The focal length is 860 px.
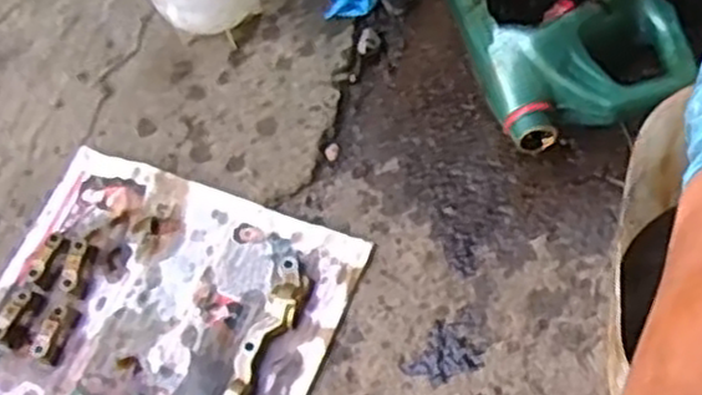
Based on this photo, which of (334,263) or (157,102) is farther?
(157,102)

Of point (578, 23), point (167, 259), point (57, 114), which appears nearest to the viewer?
point (578, 23)

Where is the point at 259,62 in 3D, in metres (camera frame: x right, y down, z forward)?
(-0.093, -0.139, 0.936)

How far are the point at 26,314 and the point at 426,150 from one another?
403mm

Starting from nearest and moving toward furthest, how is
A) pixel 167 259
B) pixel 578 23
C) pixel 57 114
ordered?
pixel 578 23 → pixel 167 259 → pixel 57 114

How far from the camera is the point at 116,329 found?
797 millimetres

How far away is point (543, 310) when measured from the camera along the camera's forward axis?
0.74m

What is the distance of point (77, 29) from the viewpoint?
972 mm

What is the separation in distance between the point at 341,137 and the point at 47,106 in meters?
0.30

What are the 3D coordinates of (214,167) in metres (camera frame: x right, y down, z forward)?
(-0.131, -0.027, 0.869)

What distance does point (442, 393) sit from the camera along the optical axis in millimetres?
726

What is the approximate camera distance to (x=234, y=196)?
0.85 metres

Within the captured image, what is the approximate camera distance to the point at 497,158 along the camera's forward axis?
32.83 inches

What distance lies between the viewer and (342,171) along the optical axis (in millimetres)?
863

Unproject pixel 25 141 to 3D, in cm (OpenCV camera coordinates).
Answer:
(-32.0, -5.3, 90.2)

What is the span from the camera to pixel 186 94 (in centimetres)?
91.4

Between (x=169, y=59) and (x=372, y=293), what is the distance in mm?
335

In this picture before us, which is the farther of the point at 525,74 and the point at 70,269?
the point at 70,269

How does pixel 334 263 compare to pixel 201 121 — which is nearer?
pixel 334 263

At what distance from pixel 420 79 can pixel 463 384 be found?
33.3 cm

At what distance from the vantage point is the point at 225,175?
0.87 metres

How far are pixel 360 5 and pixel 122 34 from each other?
25.3 centimetres

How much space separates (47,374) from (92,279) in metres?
0.10
